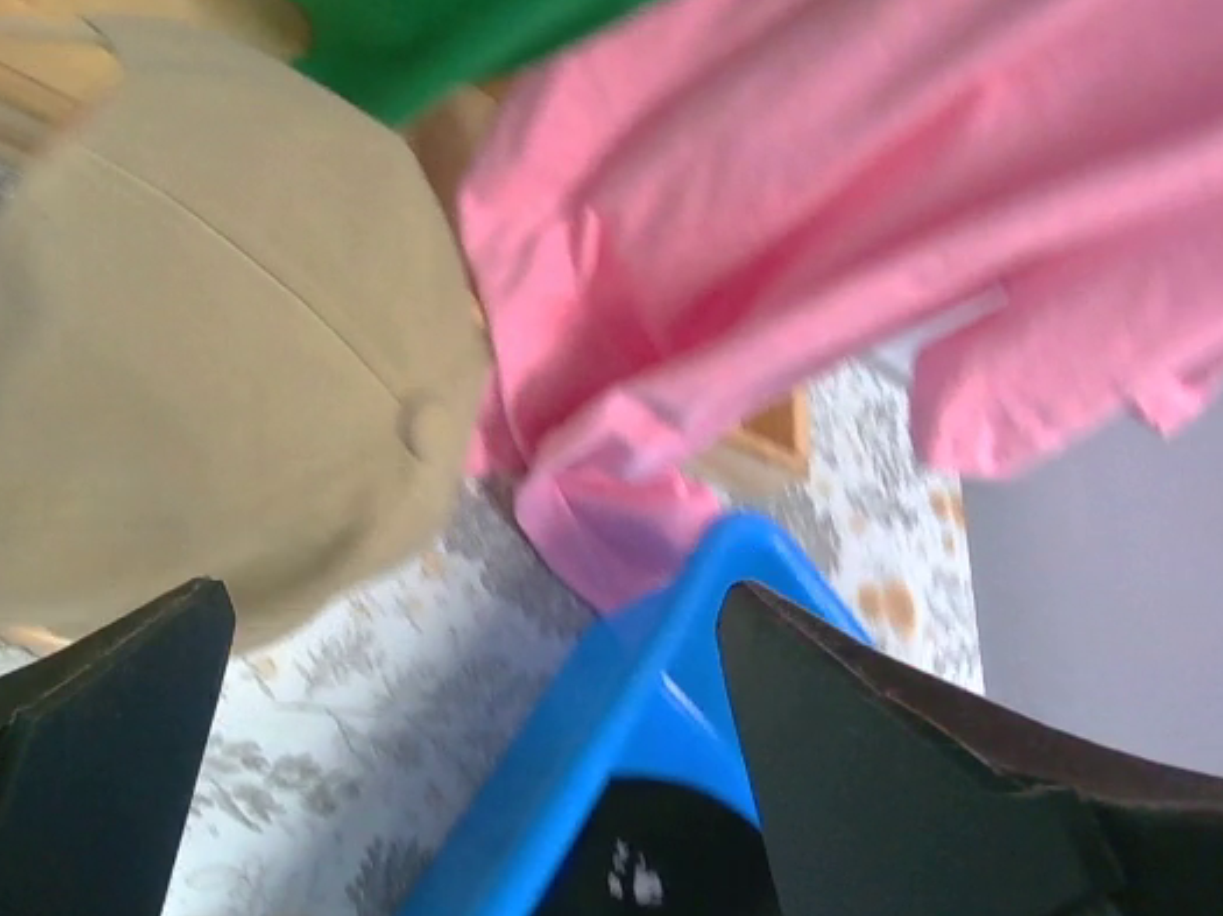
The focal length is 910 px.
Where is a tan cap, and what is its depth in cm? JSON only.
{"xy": [201, 360], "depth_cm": 20.8}
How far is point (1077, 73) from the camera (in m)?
0.34
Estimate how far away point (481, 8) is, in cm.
39.6
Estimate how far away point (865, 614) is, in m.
0.71
